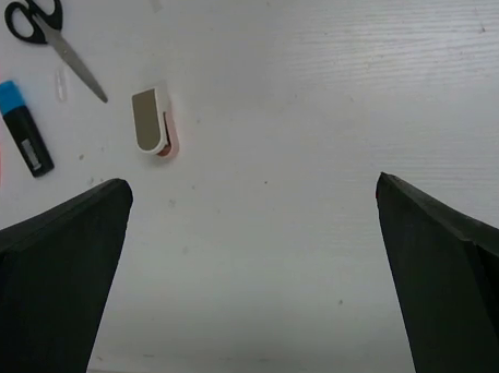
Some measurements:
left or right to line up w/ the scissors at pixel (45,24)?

left

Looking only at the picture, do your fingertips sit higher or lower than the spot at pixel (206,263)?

higher

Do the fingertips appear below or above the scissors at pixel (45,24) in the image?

below

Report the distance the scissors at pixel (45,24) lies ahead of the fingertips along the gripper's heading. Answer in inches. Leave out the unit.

11.6

